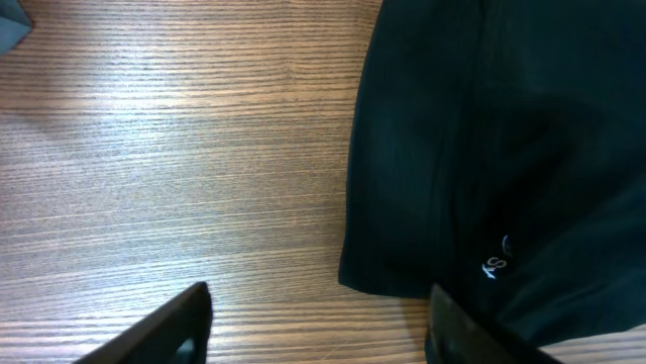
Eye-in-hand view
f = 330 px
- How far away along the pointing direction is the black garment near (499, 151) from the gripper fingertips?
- 12.3 centimeters
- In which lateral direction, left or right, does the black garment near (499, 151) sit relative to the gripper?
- Right
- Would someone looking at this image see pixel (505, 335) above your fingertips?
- No
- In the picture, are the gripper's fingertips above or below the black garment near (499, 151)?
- Below
